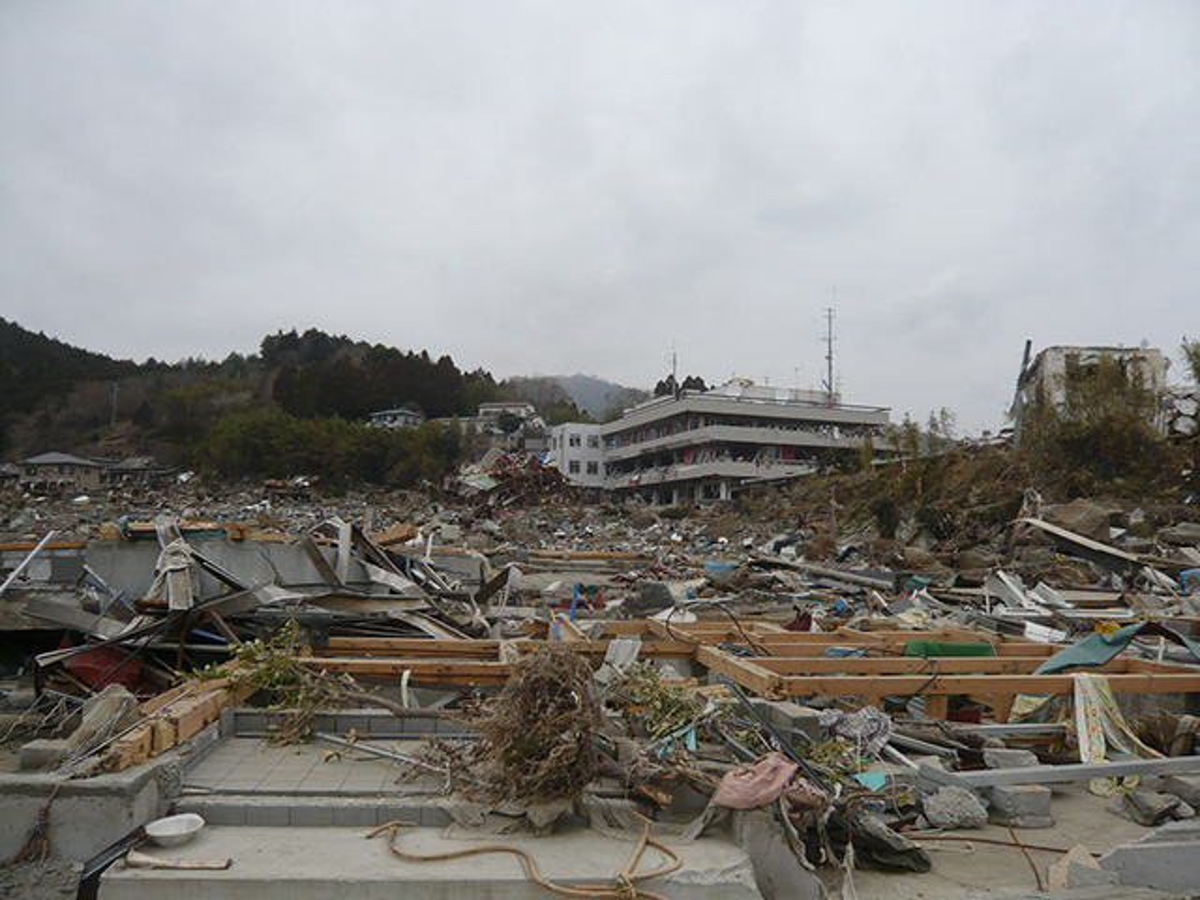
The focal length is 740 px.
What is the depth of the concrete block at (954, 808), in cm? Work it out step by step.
Edges: (922, 809), (986, 809)
Physical size ≈ 32.0 cm
Size in pixels = 986 − 922 = 64 px
Distance = focal length × physical size / size in pixels = 740 × 32.0 / 64 = 370.0 cm
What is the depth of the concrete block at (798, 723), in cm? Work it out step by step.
Edges: (768, 711), (820, 726)
Physical size ≈ 27.8 cm
Size in pixels = √((820 − 768)² + (726 − 711)²) = 54 px
Distance = focal length × physical size / size in pixels = 740 × 27.8 / 54 = 381.0 cm
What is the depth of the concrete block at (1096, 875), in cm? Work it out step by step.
Edges: (1068, 876), (1118, 876)
Physical size ≈ 20.9 cm
Size in pixels = 1118 − 1068 = 50 px
Distance = focal length × physical size / size in pixels = 740 × 20.9 / 50 = 309.3 cm
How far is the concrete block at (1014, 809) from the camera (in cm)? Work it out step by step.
Edges: (989, 808), (1051, 806)
Physical size ≈ 31.5 cm
Size in pixels = √((1051 − 989)² + (808 − 806)²) = 62 px
Distance = focal length × physical size / size in pixels = 740 × 31.5 / 62 = 376.0 cm
